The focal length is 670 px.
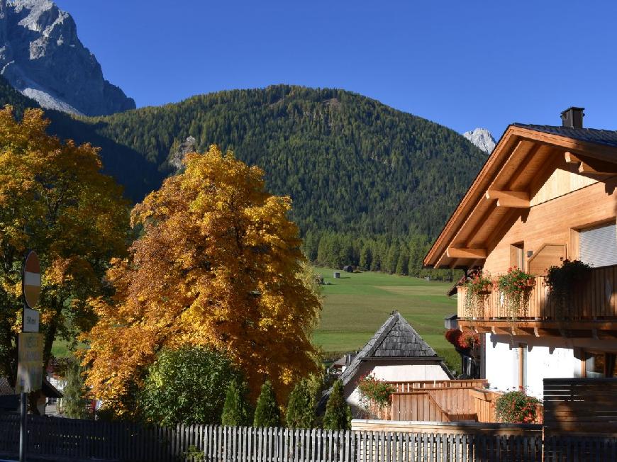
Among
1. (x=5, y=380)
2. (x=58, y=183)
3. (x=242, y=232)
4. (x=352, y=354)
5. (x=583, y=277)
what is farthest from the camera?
(x=352, y=354)

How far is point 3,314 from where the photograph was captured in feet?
82.1

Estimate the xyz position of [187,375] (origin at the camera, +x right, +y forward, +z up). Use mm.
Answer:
(-3259, 18141, -3908)

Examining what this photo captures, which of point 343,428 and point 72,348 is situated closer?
point 343,428

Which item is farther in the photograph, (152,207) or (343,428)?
(152,207)

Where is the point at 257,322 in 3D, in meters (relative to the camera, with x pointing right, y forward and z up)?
(-1.69, 22.42, -3.06)

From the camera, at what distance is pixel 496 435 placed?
14492 mm

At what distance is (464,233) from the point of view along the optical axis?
2133 centimetres

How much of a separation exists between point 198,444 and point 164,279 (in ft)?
21.0

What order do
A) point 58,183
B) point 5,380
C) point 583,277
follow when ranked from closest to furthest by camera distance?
point 583,277
point 58,183
point 5,380

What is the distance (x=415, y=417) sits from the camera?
21.5m

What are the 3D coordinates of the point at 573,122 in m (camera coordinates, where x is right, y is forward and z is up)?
(7.67, 19.50, 3.13)

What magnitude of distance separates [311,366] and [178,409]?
6293mm

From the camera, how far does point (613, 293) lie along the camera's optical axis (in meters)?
13.4

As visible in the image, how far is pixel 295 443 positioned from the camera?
16641 millimetres

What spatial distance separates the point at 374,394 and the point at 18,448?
35.4 feet

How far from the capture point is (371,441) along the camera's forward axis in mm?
15695

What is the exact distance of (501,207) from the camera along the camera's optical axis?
19531 mm

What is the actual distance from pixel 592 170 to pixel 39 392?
1012 inches

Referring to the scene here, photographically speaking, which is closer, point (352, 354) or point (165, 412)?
point (165, 412)

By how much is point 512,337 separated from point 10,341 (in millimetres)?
19644

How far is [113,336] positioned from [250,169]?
7.60 meters

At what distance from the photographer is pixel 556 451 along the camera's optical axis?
13578 mm
